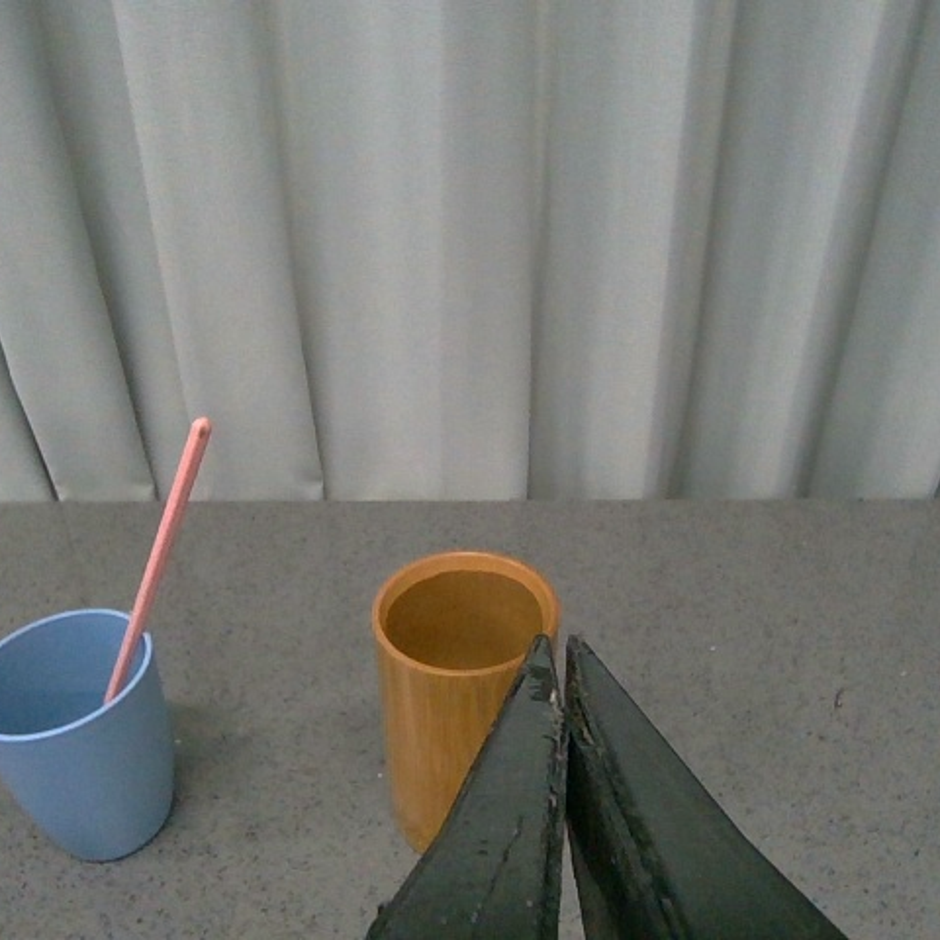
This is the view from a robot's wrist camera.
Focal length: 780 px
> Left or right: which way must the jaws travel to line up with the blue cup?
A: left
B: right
A: left
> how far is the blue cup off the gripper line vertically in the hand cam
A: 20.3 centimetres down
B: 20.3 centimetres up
A: 20.3 centimetres down
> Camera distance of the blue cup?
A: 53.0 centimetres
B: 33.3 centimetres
B: 33.3 centimetres
